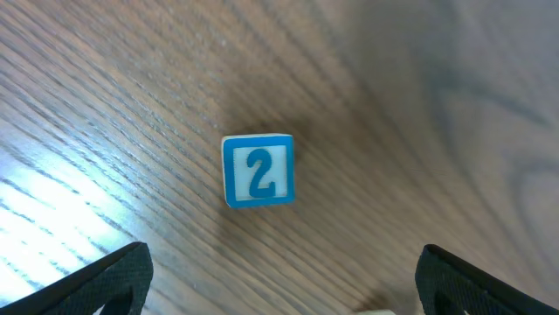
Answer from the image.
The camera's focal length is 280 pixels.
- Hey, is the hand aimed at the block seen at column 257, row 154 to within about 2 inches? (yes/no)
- yes
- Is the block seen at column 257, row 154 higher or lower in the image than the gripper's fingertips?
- higher
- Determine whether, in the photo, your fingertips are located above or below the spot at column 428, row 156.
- below
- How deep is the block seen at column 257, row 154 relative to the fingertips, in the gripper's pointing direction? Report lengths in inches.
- 1.5 inches
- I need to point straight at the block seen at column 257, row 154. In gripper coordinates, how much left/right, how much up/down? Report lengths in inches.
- left 0.4 inches, up 0.8 inches
